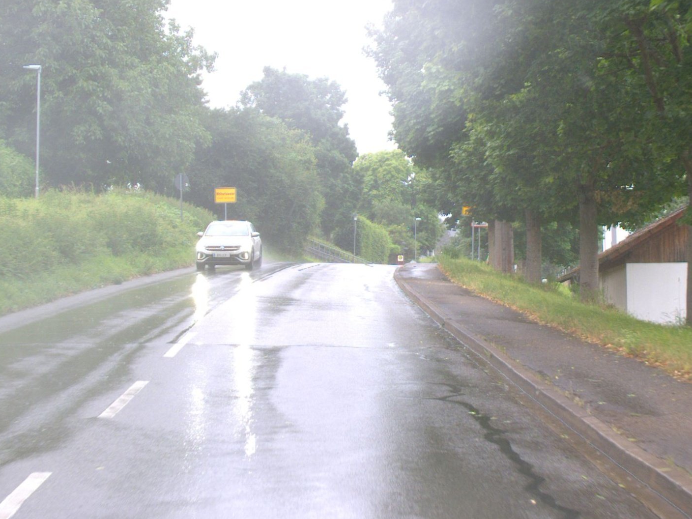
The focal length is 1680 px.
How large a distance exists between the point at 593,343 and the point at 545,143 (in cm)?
746

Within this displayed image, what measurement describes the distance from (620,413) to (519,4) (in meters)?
10.2

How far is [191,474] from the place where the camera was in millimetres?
10345

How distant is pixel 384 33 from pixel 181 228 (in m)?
9.78

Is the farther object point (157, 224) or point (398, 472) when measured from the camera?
point (157, 224)

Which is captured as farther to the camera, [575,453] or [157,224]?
[157,224]

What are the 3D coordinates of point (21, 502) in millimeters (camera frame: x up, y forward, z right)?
(-1301, 9059, -1749)

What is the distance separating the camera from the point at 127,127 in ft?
234

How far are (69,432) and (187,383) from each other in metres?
4.09

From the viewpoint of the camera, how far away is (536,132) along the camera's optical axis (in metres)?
27.8

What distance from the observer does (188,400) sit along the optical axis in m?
14.6

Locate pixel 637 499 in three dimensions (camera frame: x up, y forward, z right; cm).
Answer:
(-137, 968, 167)

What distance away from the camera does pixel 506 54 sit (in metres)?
25.8

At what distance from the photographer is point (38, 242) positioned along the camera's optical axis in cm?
3503

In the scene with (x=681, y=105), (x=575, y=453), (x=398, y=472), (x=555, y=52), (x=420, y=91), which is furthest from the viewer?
(x=420, y=91)

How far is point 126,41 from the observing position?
7140cm

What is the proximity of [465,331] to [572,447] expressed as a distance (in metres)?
12.4

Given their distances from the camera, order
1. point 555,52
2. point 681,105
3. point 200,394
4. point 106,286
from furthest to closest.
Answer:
point 106,286
point 555,52
point 681,105
point 200,394

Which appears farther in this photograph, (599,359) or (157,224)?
(157,224)

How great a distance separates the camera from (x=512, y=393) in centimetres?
1581

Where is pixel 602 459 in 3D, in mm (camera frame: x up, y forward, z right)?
(-1337, 11325, 1720)

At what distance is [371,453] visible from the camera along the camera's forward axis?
11.5 m

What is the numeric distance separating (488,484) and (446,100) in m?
34.9
